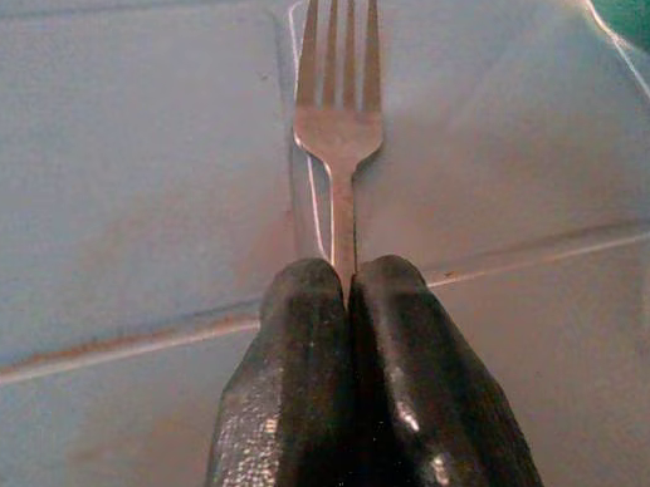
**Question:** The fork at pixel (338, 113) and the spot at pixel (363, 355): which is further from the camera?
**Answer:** the fork at pixel (338, 113)

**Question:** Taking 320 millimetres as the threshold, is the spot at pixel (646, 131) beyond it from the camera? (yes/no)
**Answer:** no

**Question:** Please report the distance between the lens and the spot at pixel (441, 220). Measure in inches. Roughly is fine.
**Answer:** 5 inches

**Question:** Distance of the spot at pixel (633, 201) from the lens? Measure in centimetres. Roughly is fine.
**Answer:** 14 centimetres

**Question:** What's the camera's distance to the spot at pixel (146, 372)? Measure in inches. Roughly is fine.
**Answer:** 4 inches

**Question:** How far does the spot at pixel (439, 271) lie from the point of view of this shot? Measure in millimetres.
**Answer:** 118 millimetres

